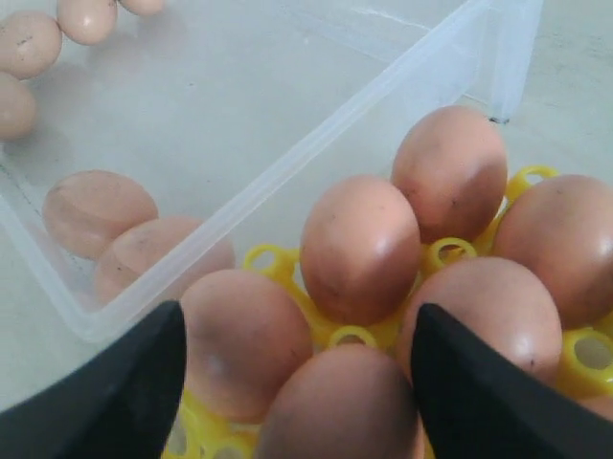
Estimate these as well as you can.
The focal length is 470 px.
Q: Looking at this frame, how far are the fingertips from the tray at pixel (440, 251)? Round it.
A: 7 cm
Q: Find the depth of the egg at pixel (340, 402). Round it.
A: 10 cm
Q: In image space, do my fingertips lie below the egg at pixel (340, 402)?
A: no
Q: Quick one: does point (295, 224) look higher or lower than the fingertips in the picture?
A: higher
